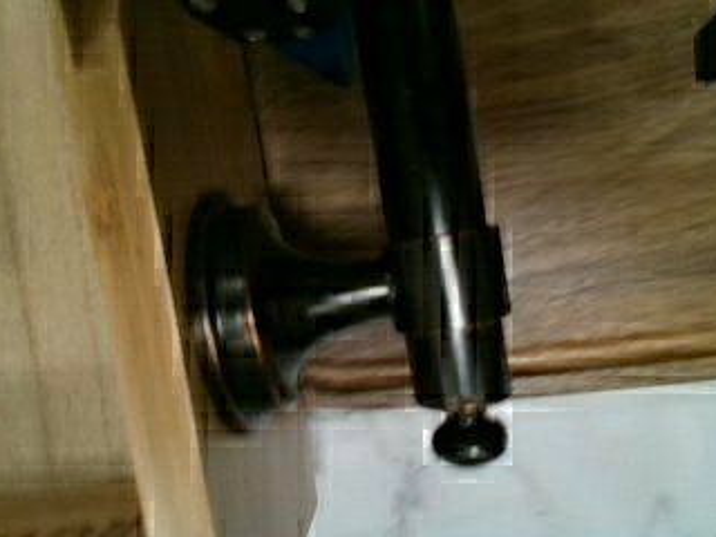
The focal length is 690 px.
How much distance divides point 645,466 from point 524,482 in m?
0.040

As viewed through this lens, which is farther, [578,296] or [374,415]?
[374,415]

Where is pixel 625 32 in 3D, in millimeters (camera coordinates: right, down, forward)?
(78, -69, 197)

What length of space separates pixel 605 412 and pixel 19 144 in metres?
0.208

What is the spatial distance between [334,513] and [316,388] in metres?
0.051

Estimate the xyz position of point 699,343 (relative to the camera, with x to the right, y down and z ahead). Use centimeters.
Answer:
(10.3, 2.3, 20.5)

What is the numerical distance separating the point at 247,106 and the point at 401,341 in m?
0.084

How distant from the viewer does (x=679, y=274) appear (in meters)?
0.204

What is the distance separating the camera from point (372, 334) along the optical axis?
0.215m

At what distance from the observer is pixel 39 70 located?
0.219m

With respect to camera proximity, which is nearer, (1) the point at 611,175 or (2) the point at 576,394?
(1) the point at 611,175

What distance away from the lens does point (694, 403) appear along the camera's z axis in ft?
0.733

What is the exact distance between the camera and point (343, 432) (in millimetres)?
236

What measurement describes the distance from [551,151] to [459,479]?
0.113 m

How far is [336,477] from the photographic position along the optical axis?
23.8cm

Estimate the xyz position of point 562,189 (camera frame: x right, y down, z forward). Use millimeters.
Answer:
(61, -24, 204)

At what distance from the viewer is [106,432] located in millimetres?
235

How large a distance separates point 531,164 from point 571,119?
1.7cm

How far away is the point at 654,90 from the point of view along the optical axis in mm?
198

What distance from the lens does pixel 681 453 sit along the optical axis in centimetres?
22.5

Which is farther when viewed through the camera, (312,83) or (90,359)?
(90,359)
